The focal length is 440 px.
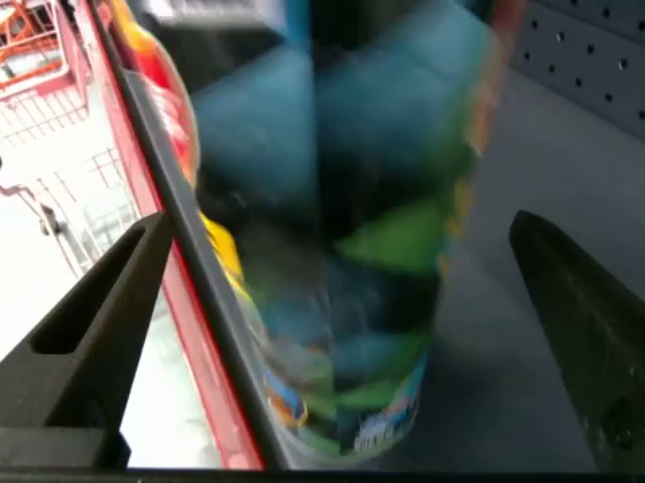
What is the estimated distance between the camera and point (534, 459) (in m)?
0.175

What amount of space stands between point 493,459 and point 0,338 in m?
1.479

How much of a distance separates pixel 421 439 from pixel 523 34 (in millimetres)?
324

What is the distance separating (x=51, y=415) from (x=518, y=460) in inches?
6.74

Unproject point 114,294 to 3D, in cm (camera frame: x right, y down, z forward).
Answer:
(-4.2, 1.1, 8.8)

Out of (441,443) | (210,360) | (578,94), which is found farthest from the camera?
(578,94)

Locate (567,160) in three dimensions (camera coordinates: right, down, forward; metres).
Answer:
(0.160, -0.053, 0.293)

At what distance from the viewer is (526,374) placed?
19.7 cm

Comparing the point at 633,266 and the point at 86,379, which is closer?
the point at 86,379

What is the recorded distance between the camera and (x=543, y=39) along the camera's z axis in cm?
34.3

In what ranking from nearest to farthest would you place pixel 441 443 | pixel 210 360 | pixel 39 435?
pixel 39 435 → pixel 441 443 → pixel 210 360

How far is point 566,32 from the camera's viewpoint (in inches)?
12.82

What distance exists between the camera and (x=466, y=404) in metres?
0.190

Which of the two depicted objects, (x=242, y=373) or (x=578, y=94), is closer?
(x=242, y=373)

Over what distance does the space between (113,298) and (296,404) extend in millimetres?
67

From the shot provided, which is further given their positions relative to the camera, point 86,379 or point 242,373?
point 242,373

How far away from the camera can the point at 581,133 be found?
311 millimetres

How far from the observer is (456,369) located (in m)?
0.200

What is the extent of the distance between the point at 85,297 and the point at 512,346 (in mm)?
184

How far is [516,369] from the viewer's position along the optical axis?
199 millimetres

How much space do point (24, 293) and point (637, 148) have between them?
5.100ft

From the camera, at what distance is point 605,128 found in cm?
31.5

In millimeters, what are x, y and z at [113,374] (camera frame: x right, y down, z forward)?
(-42, 27, 86)
